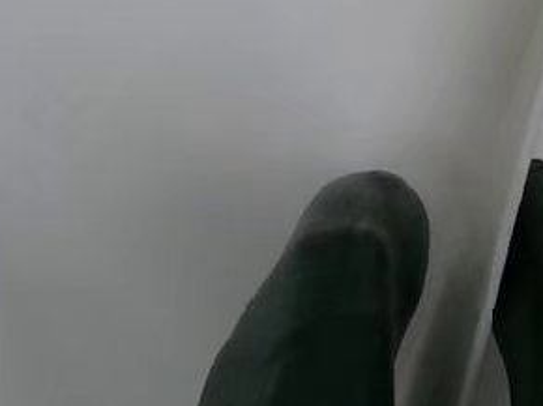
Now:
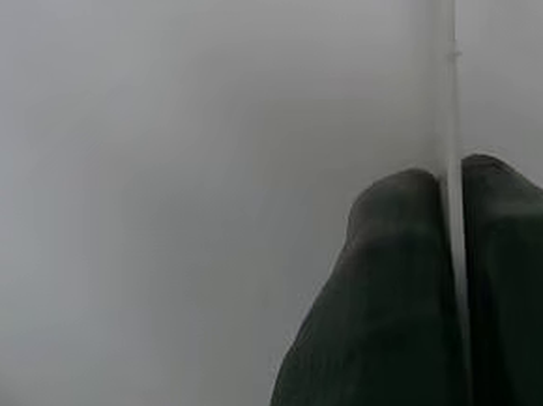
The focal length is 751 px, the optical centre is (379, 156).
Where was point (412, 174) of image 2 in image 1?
on the gripper
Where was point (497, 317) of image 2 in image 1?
on the gripper
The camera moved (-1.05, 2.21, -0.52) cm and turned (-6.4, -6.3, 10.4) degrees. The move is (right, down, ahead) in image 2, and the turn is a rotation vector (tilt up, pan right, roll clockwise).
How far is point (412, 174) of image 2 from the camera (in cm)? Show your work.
Same point in image 1: it moves with the camera, so can't triangulate
Depth by eye ≈ 10.4 cm
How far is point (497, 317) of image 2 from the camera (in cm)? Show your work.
Same point in image 1: it moves with the camera, so can't triangulate
Depth by eye ≈ 6.4 cm
